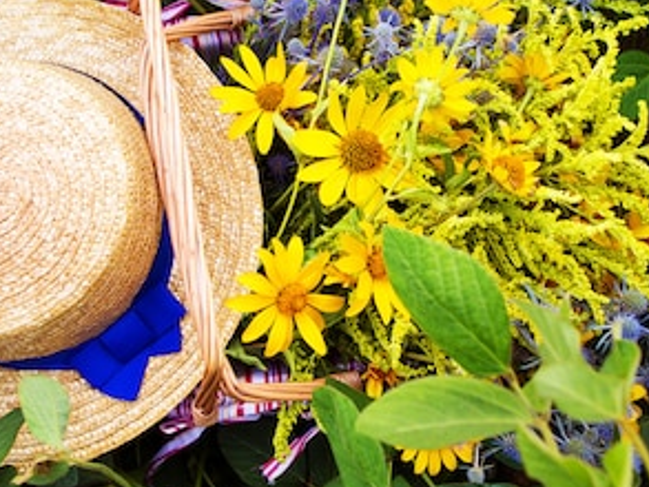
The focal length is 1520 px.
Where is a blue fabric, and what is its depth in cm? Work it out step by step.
Location: (127, 337)
Edges: (85, 379), (173, 262)
Size in pixels = sqrt((173 - 85)**2 + (379 - 262)**2) = 146 px
Actual size ~ 10.2 cm
Distance = focal length * actual size / size in pixels = 1520 * 10.2 / 146 = 106.2 cm
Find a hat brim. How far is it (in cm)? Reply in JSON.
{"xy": [34, 43], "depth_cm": 109.9}
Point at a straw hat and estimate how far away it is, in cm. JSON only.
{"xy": [16, 206], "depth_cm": 98.2}
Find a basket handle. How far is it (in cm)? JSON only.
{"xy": [189, 206], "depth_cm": 96.1}
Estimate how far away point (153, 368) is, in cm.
106.2
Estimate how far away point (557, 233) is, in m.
0.965
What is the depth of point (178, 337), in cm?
106.5
